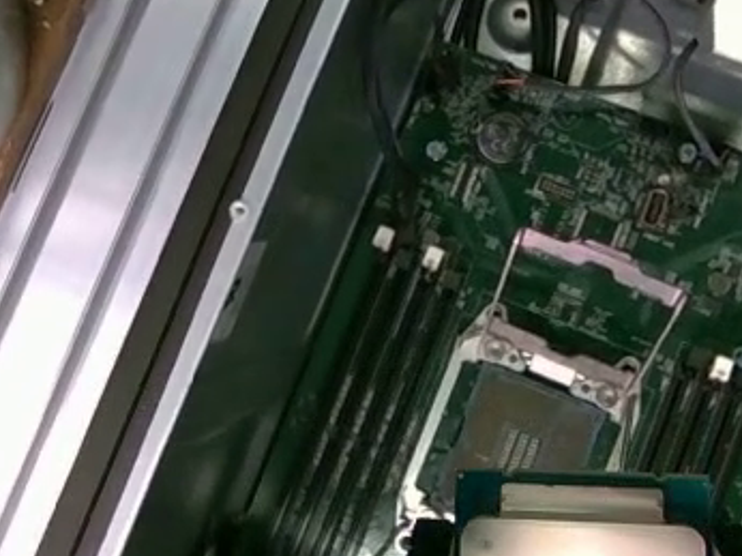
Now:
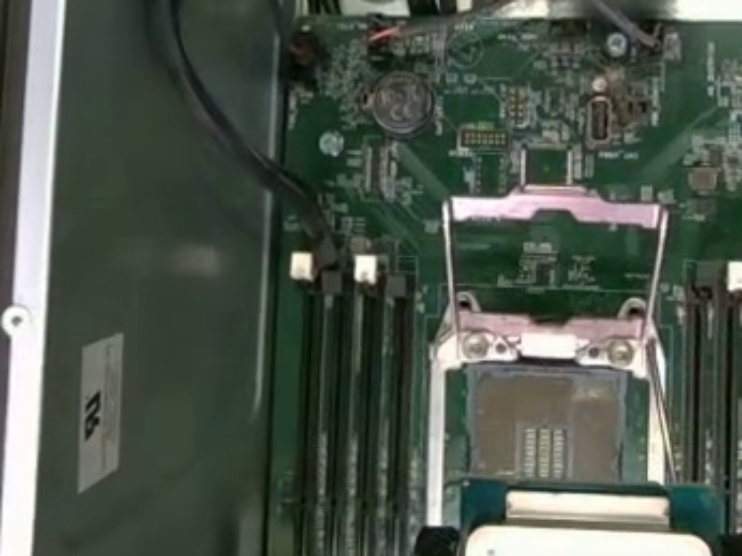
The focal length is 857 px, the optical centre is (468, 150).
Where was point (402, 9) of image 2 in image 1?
[526, 64]
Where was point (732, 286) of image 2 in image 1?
[713, 375]
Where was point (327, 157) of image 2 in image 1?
[428, 160]
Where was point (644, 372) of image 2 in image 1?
[619, 418]
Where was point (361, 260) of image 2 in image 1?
[431, 250]
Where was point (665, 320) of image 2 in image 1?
[651, 384]
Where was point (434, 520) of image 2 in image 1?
[411, 478]
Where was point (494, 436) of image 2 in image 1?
[483, 426]
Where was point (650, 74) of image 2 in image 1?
[706, 186]
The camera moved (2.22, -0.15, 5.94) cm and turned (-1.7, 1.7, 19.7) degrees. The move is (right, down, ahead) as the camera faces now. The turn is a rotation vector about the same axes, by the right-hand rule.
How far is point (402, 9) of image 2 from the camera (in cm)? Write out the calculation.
In image 1: (526, 64)
Lens distortion: small
With the camera's turn undone = (526, 64) rotated by (1.7, -1.7, -19.7) degrees = (464, 29)
Shift in x = 464 - 402 = 62 px
Pixels from centre = 464 - 468 = -4 px
Depth = (focal length * move right - pixels from centre * move ahead) / shift = (857 * 2.22 - (-4) * 5.94) / 62 = (1902.54 - (-23.76)) / 62 = 1926.3 / 62 = 31.1 cm
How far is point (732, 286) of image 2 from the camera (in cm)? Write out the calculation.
In image 1: (713, 375)
Lens distortion: small
With the camera's turn undone = (713, 375) rotated by (1.7, -1.7, -19.7) degrees = (741, 257)
Shift in y = 257 - 286 = -29 px
Pixels from centre = 257 - 150 = 107 px
Depth = (focal length * move down - pixels from centre * move ahead) / shift = (857 * (-0.15) - 107 * 5.94) / (-29) = (-128.55 - 635.58) / (-29) = -764.13 / (-29) = 26.3 cm
